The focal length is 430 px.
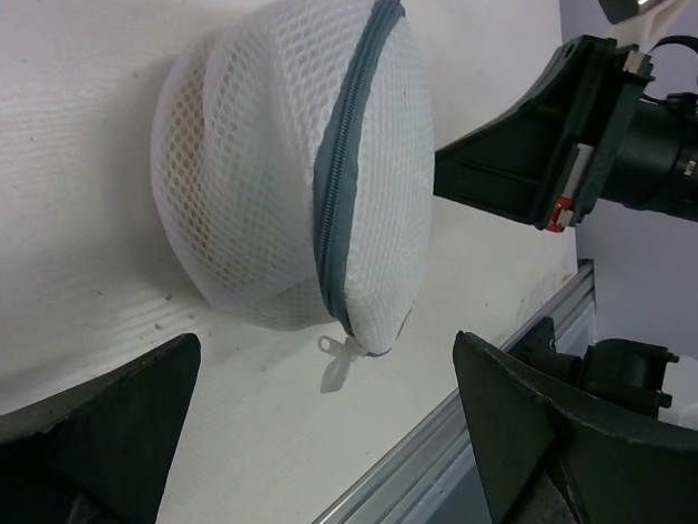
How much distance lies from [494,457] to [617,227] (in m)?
0.68

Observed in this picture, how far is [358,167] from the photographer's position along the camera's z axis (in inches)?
5.31

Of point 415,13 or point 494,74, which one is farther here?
point 494,74

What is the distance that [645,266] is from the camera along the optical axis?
0.66 metres

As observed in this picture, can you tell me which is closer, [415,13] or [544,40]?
[415,13]

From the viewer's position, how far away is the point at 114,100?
203 mm

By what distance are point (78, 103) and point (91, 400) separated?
6.28 inches

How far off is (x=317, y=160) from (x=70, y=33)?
0.15 m

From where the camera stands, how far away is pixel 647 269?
0.66 meters

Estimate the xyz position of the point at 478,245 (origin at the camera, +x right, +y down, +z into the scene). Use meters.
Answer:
(0.135, -0.017, 0.447)

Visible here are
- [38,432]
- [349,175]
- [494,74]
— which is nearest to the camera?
[38,432]

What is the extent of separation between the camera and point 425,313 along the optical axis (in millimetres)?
384

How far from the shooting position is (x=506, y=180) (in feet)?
0.78

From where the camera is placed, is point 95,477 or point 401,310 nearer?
point 95,477

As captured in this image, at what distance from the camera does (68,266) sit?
0.629ft

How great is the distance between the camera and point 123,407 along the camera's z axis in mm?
96

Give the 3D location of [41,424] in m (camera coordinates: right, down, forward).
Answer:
(-0.054, 0.028, 0.075)

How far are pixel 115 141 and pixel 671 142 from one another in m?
0.28

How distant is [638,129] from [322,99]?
0.18 m

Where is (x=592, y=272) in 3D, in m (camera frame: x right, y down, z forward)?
(0.404, 0.018, 0.708)

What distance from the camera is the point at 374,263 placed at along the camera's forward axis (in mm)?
149

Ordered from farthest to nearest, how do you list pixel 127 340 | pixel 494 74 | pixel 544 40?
pixel 544 40
pixel 494 74
pixel 127 340

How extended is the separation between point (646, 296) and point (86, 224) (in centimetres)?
76.0
